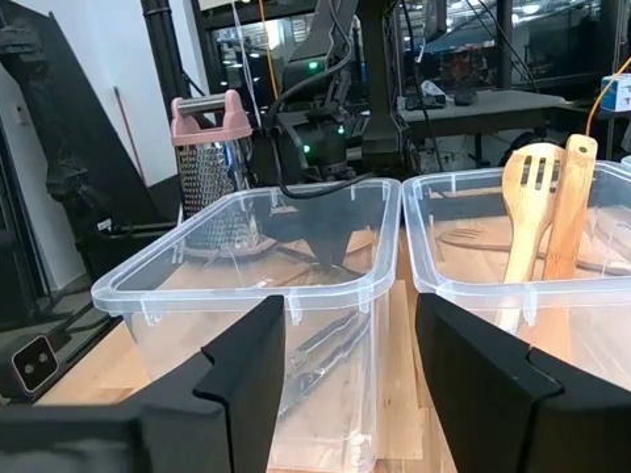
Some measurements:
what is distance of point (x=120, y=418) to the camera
The camera is 0.035 m from point (x=120, y=418).
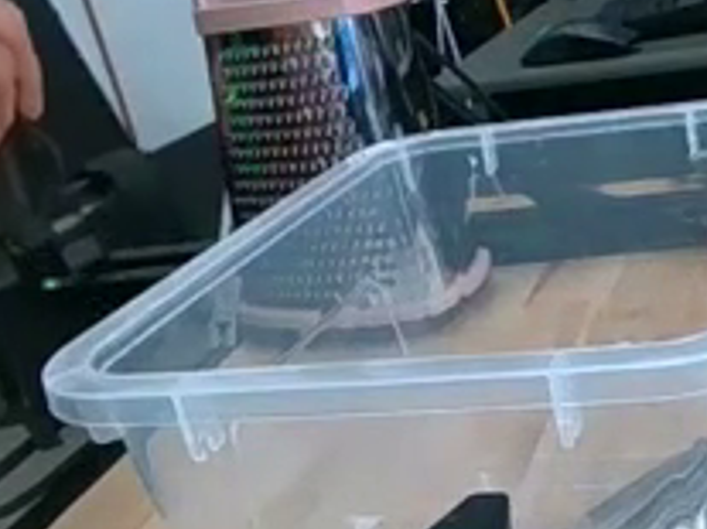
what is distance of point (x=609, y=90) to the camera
The camera is 1.020 m from point (x=609, y=90).
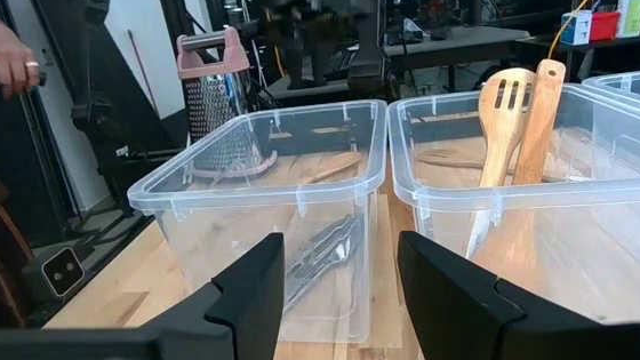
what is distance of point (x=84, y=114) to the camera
The camera is 0.709 m from point (x=84, y=114).
